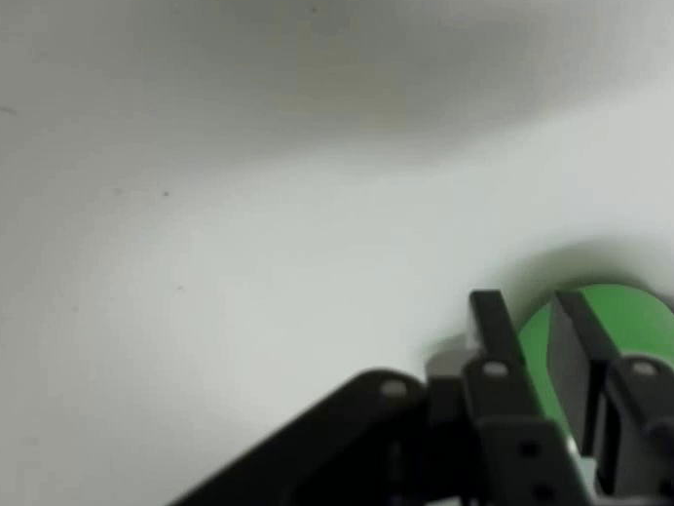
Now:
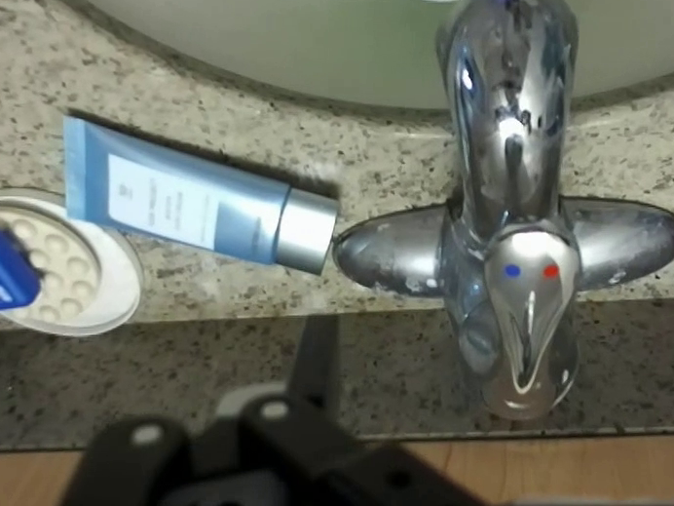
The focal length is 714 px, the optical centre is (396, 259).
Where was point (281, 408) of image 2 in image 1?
on the gripper
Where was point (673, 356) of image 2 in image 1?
out of view
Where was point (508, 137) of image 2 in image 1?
out of view
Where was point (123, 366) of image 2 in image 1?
out of view
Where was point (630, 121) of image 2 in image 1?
out of view
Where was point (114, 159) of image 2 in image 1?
out of view
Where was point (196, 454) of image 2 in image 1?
on the gripper
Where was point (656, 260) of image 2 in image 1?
out of view
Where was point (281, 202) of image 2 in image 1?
out of view
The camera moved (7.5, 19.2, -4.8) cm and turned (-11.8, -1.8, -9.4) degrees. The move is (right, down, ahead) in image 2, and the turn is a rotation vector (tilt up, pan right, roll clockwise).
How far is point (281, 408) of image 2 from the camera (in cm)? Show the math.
Same point in image 1: it moves with the camera, so can't triangulate
Depth ≈ 11.5 cm
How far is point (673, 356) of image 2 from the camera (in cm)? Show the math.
Same point in image 1: out of view, so can't triangulate
Depth ≈ 32.5 cm
